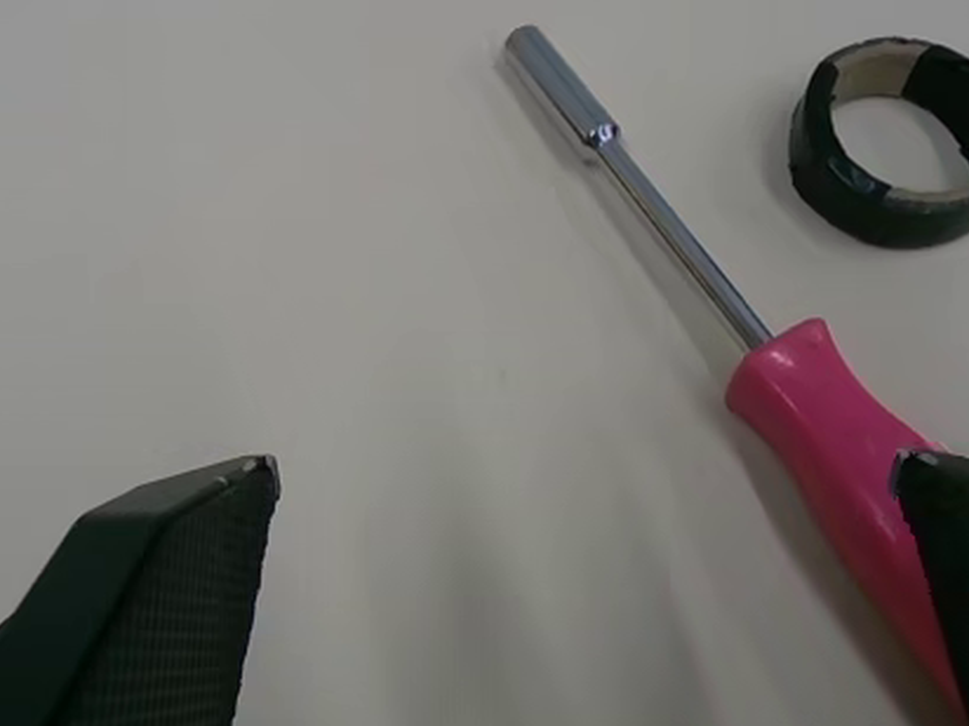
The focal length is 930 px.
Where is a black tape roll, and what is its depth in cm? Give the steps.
Position in the image: (939, 81)
Endpoints: (859, 238), (952, 53)
Size in pixels = √((952 − 859)² + (238 − 53)²) = 207 px
True size ≈ 4.2 cm
Distance from the camera = focal length × true size ÷ size in pixels = 930 × 4.2 ÷ 207 = 18.9 cm
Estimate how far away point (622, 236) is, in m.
0.186
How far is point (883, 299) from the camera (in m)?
0.177
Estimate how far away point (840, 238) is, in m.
0.183
